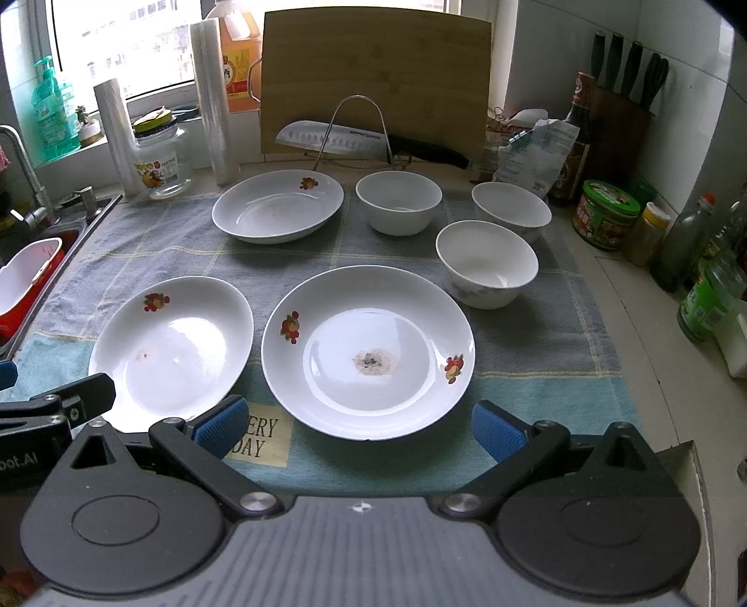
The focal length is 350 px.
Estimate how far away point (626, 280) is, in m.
0.406
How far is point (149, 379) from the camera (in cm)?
29.0
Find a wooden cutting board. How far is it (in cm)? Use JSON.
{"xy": [424, 64], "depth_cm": 41.9}
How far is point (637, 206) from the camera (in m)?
0.399
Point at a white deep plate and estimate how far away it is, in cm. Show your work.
Location: (362, 346)
Edge pixels: (261, 352), (474, 352)
Span in the image = 474 - 261 = 213 px
Physical span: about 18.2 cm
Distance = focal length * physical span / span in the image = 350 * 18.2 / 213 = 29.9 cm
